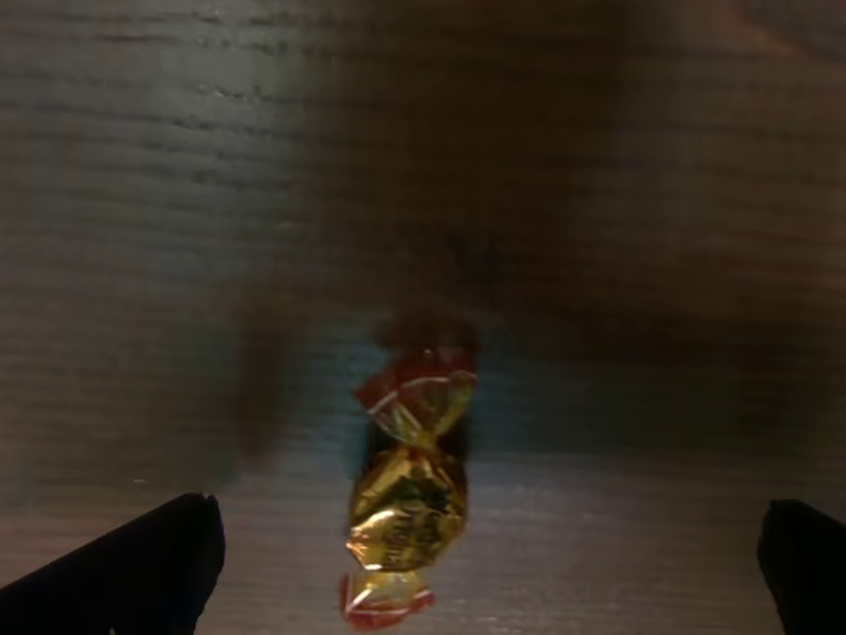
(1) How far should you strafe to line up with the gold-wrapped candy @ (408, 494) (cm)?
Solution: left by 1.5 centimetres
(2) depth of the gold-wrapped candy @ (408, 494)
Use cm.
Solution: 9.8 centimetres
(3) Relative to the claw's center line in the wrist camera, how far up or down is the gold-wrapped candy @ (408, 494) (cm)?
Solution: up by 0.2 centimetres
